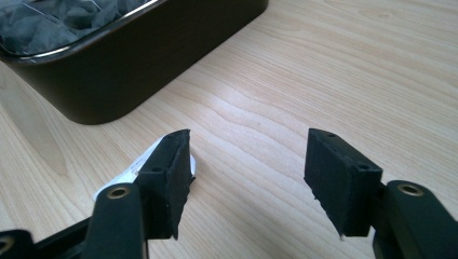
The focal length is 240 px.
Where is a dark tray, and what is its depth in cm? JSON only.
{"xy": [97, 77], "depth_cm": 15.7}
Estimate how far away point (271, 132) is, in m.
0.17
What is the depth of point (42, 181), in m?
0.17
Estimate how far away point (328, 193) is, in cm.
8.1
